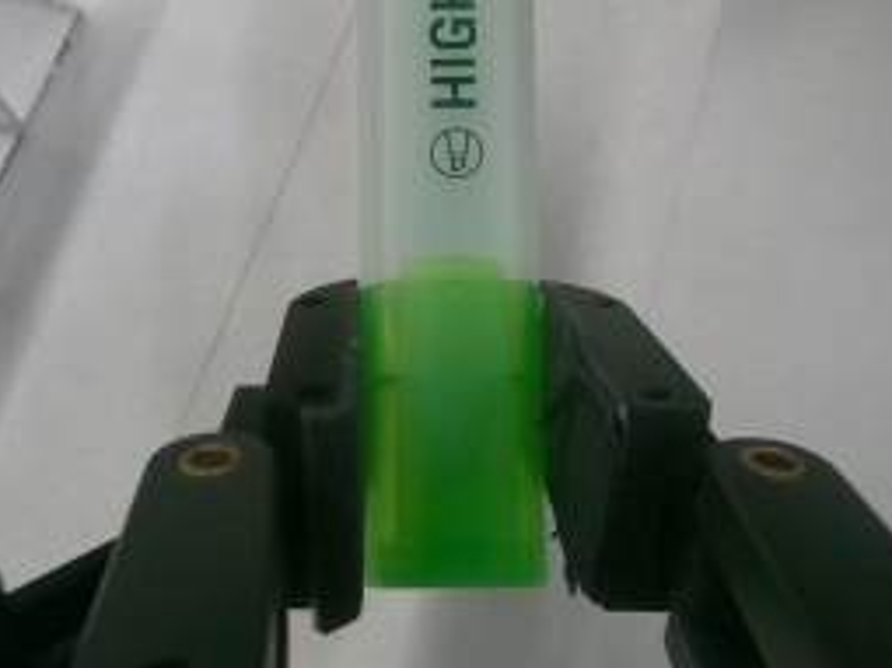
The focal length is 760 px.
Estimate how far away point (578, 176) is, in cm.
18.1
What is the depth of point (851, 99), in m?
0.183
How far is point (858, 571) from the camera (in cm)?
6.2
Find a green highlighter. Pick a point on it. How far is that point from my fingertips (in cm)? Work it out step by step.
Where the fingertips would meet: pixel (432, 387), depth ≈ 10.8 cm
Green highlighter: pixel (452, 340), depth ≈ 9.0 cm
Forward = object depth − fingertip depth = 9.0 − 10.8 = -1.8 cm
Right of the fingertips ≈ 0.2 cm
Down from the fingertips ≈ -0.5 cm
Distance = √(forward² + right² + down²) = √((-1.8)² + 0.2² + (-0.5)²) = 1.9 cm
